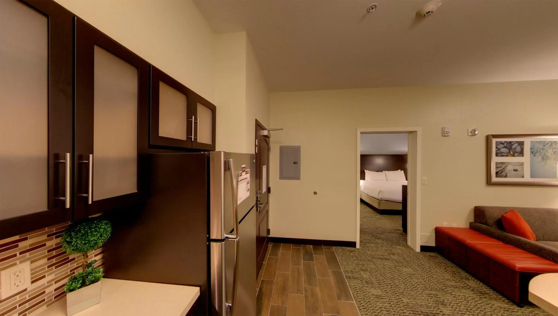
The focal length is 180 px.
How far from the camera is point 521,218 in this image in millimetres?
2457

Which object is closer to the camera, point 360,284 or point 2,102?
point 2,102

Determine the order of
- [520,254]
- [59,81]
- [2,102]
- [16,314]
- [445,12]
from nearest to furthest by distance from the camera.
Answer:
[2,102]
[59,81]
[16,314]
[445,12]
[520,254]

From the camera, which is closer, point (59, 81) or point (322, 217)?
point (59, 81)

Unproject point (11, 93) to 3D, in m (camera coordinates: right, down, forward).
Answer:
(-0.74, -0.18, 0.49)

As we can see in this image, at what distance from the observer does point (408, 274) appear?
2.39 metres

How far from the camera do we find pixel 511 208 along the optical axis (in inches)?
107

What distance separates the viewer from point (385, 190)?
5137 millimetres

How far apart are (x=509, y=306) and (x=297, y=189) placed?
8.88 feet

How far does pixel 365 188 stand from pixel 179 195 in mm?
6434

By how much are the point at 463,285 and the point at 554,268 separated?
79cm

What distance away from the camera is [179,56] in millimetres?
1349

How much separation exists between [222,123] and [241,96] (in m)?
0.33

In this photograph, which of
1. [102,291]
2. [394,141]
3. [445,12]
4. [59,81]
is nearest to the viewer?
[59,81]

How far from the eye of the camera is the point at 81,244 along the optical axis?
754 millimetres

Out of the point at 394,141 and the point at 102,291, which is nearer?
the point at 102,291

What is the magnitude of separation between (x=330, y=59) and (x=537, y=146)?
355cm

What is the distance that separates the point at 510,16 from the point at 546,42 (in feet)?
2.91

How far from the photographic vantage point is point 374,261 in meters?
2.67

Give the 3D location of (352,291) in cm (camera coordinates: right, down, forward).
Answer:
(86, 155, 207)

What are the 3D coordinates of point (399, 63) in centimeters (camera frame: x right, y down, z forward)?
(161, -126, 238)

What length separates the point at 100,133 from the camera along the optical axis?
2.35ft

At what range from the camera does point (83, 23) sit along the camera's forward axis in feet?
2.11
